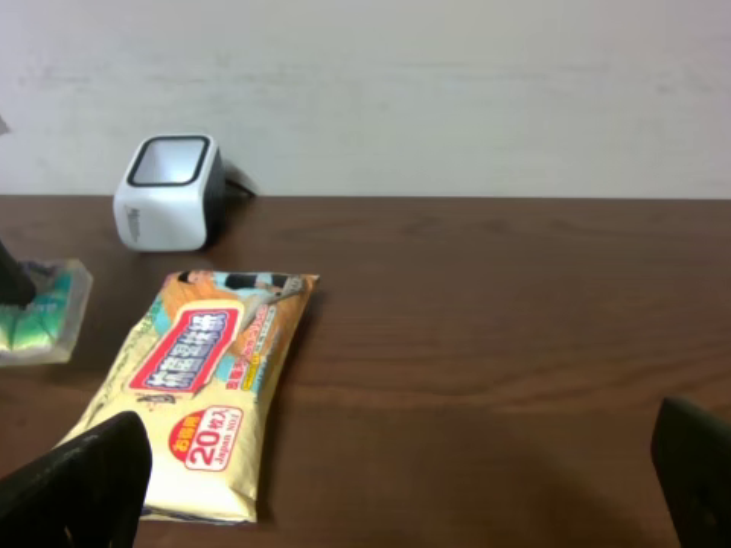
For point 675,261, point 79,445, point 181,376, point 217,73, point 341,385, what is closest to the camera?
point 79,445

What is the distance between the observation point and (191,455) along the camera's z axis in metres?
0.248

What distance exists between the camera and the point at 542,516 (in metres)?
0.245

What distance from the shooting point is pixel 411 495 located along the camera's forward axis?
0.261 metres

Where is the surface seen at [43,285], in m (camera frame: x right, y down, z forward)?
(-0.205, 0.007, 0.325)

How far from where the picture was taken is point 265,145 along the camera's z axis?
589 millimetres

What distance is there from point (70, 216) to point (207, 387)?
0.421 meters

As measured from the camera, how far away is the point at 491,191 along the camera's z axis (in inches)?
23.29

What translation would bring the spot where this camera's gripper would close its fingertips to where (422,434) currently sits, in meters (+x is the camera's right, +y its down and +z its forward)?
(0.030, 0.062, 0.200)

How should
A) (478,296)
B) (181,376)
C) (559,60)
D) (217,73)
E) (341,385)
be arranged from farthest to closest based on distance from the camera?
1. (217,73)
2. (559,60)
3. (478,296)
4. (341,385)
5. (181,376)

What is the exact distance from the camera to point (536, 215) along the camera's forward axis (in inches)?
21.52

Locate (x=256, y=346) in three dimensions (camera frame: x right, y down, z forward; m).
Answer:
(-0.068, 0.045, 0.314)

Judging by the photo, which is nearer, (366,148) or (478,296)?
(478,296)

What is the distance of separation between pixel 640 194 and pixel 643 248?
0.137m

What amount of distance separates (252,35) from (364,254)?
0.266 metres

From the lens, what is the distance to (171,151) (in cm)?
52.8

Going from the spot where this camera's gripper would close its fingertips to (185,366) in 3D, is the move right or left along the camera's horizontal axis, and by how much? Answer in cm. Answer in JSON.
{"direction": "left", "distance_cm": 11.3}

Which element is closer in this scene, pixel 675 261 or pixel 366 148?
pixel 675 261

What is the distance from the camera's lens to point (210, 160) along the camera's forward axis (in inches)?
20.30

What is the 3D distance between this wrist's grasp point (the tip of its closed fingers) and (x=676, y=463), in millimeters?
52

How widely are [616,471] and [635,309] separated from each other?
0.168 m

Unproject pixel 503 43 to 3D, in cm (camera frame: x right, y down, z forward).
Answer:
(14.5, -24.1, 50.6)

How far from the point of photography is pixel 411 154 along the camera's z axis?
57.7cm

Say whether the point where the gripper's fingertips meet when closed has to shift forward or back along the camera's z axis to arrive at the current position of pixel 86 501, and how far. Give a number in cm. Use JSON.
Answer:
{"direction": "back", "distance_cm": 1.8}

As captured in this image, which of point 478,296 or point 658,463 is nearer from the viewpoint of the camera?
point 658,463

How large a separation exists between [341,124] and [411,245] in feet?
0.578

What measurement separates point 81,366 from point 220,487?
19.0cm
